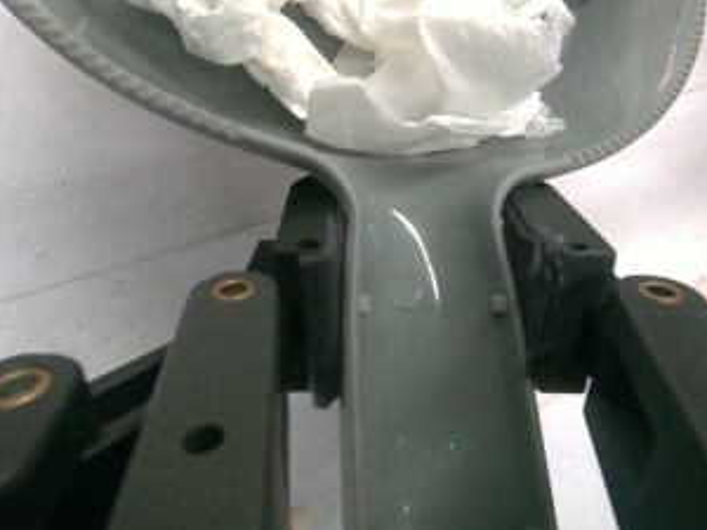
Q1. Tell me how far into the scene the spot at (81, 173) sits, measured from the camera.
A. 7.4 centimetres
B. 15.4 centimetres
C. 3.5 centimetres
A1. B

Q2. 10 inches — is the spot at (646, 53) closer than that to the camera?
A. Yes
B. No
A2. A

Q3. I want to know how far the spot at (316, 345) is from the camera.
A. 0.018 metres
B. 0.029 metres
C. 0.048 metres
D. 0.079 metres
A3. D

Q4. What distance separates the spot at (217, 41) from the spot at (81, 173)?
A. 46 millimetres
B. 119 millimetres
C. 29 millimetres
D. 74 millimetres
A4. D

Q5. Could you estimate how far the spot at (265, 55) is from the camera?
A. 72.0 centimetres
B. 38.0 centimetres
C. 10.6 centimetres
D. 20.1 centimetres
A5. C

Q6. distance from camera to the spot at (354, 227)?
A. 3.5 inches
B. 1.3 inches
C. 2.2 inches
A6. A

